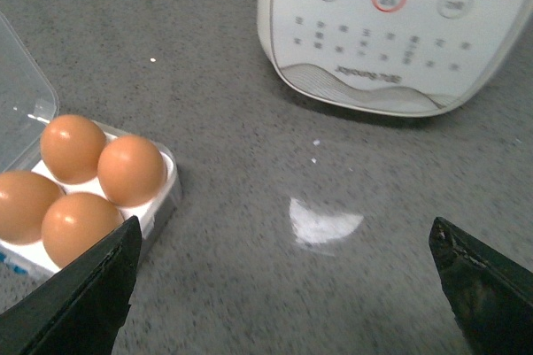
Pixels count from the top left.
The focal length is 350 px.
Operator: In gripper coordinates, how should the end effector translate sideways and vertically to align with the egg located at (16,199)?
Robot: 0.142 m left / 0.056 m down
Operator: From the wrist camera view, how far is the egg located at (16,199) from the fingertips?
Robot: About 0.173 m
